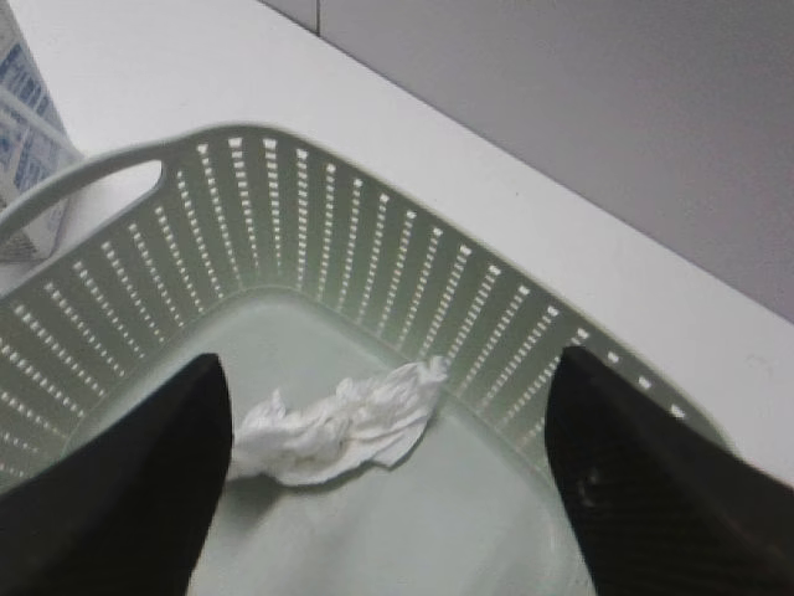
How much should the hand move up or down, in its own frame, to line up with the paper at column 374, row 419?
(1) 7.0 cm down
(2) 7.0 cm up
1
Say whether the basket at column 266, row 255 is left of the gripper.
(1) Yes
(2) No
1
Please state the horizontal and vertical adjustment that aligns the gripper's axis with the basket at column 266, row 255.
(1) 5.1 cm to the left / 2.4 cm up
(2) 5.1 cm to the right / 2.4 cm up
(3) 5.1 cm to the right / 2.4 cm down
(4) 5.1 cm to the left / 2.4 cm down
4
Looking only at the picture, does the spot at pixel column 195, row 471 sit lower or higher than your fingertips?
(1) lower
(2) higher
1
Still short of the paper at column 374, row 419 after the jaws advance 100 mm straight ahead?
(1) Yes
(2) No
2
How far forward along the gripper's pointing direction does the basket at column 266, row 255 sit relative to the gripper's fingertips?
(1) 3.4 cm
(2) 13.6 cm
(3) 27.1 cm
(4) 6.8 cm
2
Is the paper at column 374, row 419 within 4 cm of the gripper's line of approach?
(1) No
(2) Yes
1
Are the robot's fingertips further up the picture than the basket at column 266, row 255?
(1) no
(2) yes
1
